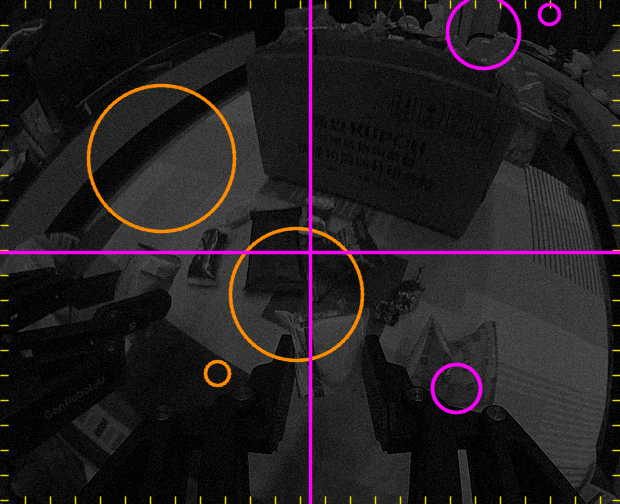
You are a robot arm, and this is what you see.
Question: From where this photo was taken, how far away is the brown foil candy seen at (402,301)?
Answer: 20.4 centimeters

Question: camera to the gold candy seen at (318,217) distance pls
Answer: 26.7 centimeters

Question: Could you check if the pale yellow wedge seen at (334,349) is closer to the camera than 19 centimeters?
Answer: yes

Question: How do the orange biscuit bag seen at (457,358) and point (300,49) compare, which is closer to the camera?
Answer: the orange biscuit bag seen at (457,358)

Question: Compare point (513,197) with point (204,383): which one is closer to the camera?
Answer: point (204,383)

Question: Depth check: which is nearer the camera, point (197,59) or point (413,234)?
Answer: point (413,234)

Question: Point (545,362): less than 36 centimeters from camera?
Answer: yes

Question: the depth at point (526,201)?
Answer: 28.1 centimeters

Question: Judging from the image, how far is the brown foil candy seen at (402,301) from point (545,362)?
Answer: 16.3 centimeters

